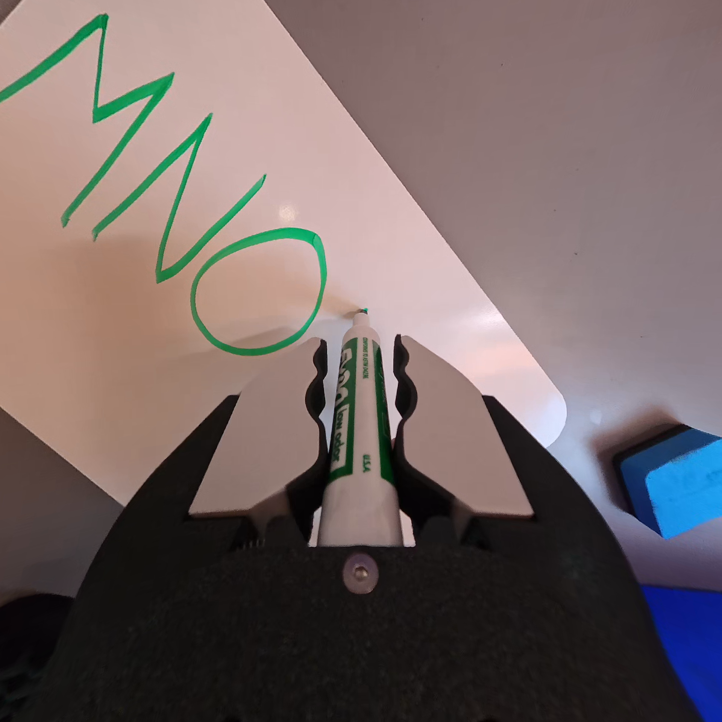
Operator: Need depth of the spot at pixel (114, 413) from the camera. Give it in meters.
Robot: 0.163
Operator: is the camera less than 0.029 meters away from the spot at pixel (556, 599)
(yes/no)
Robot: No.
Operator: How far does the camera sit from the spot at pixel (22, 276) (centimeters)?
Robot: 14.8
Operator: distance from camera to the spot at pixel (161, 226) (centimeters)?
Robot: 14.7
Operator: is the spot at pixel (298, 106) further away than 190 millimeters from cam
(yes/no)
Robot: No.
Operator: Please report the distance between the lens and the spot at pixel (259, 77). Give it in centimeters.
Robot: 13.8
